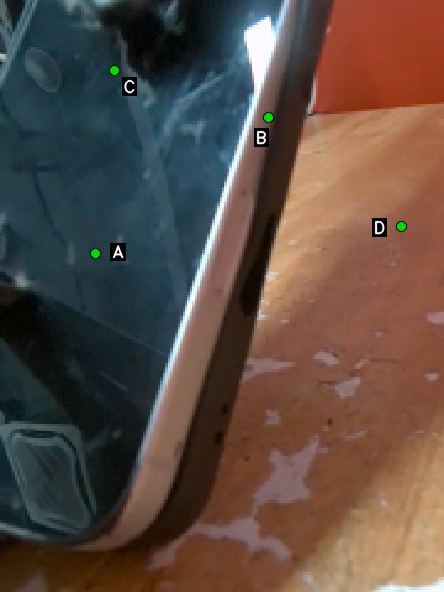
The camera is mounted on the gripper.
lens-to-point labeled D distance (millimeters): 225
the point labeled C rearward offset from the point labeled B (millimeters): 23
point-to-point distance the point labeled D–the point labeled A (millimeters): 160
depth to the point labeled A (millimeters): 96
